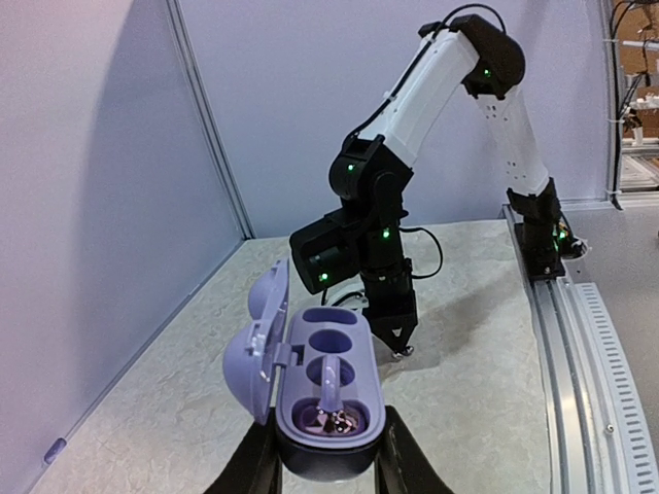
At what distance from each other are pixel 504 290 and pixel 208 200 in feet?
2.490

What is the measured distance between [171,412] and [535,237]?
0.685 metres

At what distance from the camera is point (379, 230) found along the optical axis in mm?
378

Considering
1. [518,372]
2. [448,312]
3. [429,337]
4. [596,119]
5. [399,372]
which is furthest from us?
[596,119]

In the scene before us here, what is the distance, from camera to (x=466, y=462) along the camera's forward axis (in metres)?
0.306

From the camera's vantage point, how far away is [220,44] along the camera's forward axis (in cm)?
79.7

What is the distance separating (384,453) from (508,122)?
18.87 inches

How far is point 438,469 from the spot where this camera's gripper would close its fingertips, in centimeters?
31.4

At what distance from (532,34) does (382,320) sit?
2.213 ft

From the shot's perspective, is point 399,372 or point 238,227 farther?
point 238,227

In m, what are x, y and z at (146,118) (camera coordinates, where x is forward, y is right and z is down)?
(0.719, -0.425, -0.289)

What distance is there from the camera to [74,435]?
1.482 feet

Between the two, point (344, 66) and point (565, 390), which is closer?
point (565, 390)

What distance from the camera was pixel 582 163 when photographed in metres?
0.664

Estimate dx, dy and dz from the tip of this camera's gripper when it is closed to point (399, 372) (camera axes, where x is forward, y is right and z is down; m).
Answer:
(0.360, 0.099, 0.127)

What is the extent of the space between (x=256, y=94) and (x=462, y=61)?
2.021ft

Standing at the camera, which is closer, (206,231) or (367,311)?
(367,311)

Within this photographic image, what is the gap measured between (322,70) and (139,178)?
491 millimetres

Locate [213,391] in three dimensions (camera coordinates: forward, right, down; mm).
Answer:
(498, -178, 236)

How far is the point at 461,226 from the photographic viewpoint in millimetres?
754

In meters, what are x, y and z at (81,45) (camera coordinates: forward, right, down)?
(0.529, -0.512, -0.409)

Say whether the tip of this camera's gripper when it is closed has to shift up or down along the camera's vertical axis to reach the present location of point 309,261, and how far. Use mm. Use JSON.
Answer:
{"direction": "up", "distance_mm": 31}

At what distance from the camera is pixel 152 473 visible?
368mm

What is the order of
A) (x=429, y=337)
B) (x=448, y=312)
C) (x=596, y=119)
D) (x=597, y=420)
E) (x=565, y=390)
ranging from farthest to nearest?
1. (x=596, y=119)
2. (x=448, y=312)
3. (x=429, y=337)
4. (x=565, y=390)
5. (x=597, y=420)

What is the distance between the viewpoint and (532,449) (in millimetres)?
289

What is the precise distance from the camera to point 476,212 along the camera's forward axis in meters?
0.820

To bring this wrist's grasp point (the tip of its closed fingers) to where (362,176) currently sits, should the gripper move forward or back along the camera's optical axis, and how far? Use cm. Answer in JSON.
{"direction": "forward", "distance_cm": 25.1}
